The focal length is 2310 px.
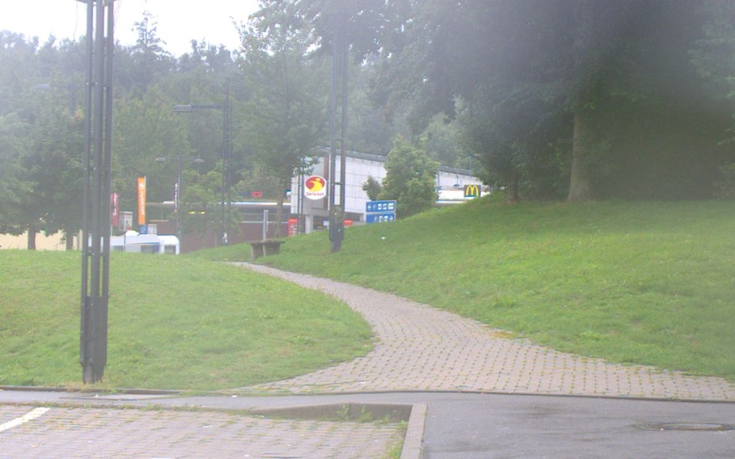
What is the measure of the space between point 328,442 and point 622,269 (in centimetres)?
1418

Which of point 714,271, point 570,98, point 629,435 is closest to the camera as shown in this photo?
point 629,435

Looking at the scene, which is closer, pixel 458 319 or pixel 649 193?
pixel 458 319

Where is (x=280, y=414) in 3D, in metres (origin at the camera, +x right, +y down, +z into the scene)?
(-0.74, 1.56, 19.56)

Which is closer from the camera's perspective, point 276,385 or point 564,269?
point 276,385

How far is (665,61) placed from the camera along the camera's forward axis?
47.3 meters

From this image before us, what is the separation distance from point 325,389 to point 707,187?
28.6 m

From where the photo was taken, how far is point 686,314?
27625 mm

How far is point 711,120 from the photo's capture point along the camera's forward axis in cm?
4942

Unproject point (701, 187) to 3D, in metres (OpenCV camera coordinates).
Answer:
(7.08, -0.88, 49.33)

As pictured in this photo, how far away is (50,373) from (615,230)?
17691 millimetres

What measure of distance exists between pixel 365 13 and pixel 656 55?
655 centimetres

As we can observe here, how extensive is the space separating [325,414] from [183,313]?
7613 mm

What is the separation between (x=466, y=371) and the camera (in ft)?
75.1

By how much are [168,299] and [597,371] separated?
684cm

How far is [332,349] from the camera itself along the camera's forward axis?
81.4 feet

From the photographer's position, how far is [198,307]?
27.1 m

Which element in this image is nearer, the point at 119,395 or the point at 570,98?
the point at 119,395

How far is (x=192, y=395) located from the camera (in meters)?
22.1

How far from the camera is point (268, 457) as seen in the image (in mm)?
16741

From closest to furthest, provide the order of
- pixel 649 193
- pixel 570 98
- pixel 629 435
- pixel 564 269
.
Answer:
1. pixel 629 435
2. pixel 564 269
3. pixel 570 98
4. pixel 649 193

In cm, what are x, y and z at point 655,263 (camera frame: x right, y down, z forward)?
(389, 46, 3135)

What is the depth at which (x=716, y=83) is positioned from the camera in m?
47.9
